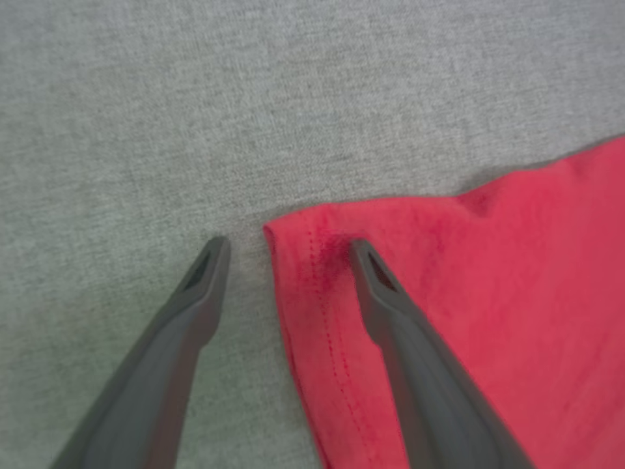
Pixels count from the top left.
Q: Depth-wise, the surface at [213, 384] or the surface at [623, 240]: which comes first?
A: Looks like the surface at [213, 384].
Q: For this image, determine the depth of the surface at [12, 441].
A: Estimated at 9.2 centimetres.
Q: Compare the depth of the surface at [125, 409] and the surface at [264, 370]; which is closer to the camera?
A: Pretty sure it's the surface at [125, 409].
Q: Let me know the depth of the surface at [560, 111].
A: I'd say 11.4 centimetres.
